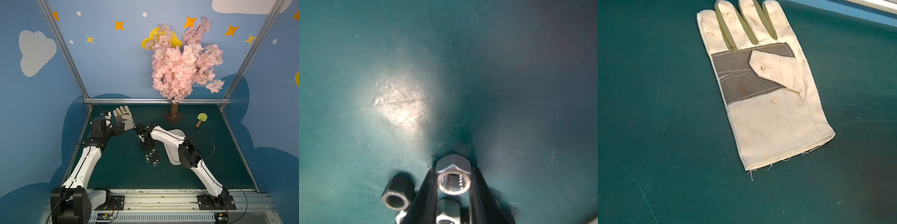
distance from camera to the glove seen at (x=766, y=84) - 13.7 inches
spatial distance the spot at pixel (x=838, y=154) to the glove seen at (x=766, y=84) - 5.2 inches
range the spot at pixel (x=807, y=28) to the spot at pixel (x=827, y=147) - 7.6 inches
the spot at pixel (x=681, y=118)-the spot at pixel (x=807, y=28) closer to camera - the spot at pixel (x=681, y=118)
